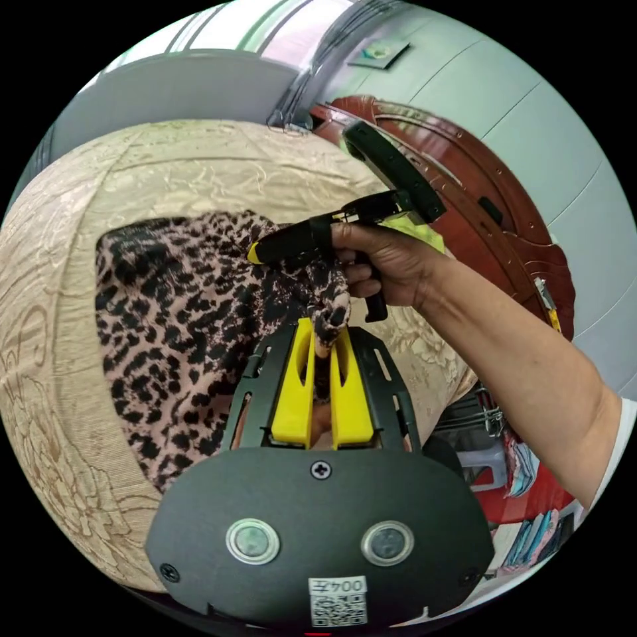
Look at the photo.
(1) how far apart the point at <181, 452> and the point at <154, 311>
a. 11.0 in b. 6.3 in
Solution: b. 6.3 in
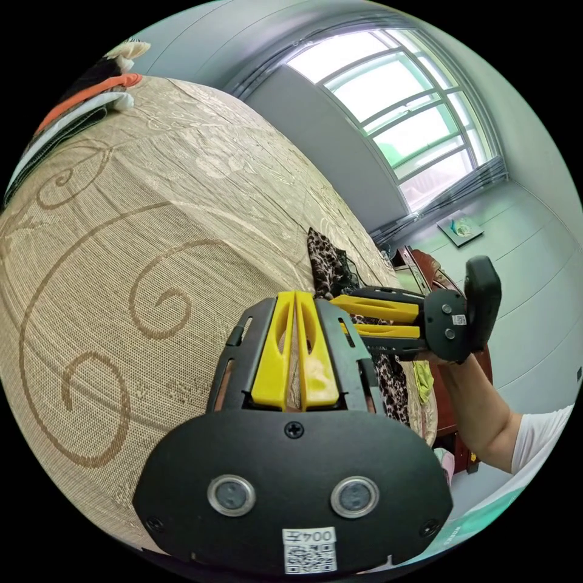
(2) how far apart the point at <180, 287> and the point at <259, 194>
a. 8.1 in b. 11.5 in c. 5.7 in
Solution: b. 11.5 in
